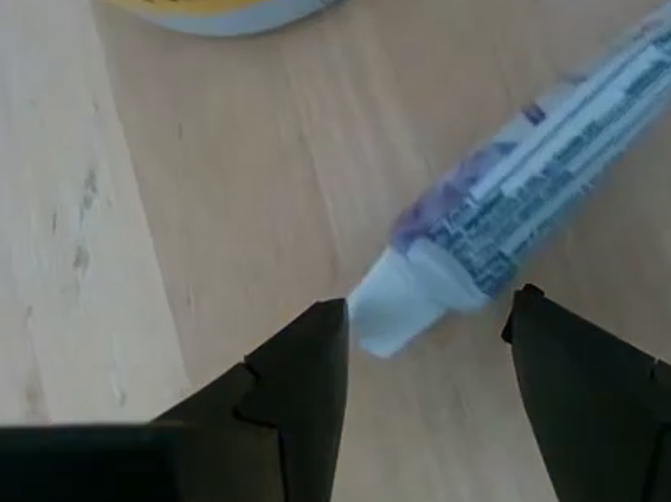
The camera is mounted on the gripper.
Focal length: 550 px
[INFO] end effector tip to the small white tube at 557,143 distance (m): 0.042
